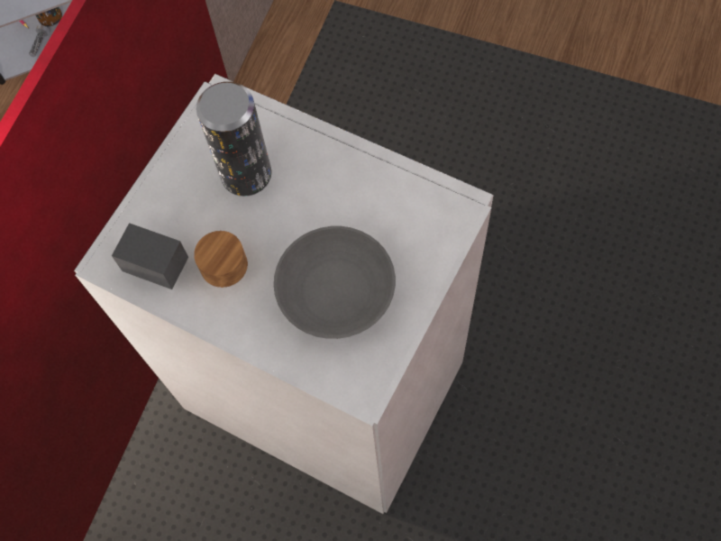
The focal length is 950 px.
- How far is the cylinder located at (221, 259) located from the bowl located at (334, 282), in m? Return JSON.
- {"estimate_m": 0.11}
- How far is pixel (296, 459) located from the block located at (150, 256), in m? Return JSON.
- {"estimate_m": 0.49}
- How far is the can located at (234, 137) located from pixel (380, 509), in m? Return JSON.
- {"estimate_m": 0.66}
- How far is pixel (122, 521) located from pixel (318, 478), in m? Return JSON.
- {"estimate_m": 0.29}
